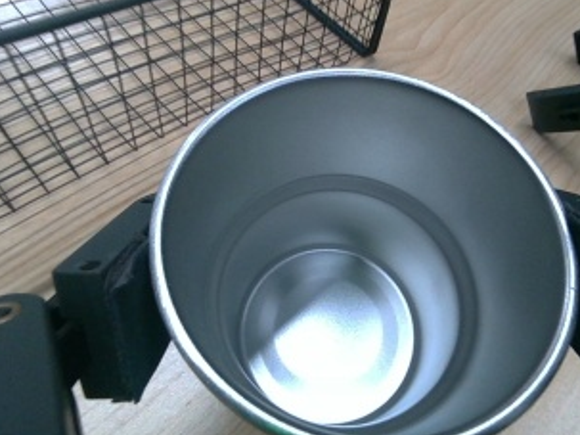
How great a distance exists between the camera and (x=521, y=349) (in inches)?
2.88

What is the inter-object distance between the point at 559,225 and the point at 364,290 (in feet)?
0.193

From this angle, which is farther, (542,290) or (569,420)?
(569,420)

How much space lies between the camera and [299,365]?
112mm

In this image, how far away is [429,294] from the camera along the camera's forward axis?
0.109 m

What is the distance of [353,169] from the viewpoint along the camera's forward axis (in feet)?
0.343

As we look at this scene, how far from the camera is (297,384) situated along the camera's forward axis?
4.26 inches

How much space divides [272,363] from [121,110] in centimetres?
16.2

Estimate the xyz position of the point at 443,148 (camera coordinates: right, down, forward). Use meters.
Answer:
(0.036, -0.016, 0.094)

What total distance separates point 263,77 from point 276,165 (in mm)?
153

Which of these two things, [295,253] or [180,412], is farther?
[180,412]

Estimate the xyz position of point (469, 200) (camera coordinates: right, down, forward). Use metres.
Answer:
(0.043, -0.004, 0.095)

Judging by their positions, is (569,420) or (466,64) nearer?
(569,420)

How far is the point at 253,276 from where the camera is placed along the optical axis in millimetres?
117

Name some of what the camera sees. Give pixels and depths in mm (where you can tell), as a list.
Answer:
- black wire basket [73, 92]
- shiny steel cup [360, 265]: 123 mm

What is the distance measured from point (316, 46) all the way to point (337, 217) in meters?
0.173

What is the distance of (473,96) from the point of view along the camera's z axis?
244 millimetres

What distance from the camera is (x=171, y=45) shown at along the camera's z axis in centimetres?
24.5
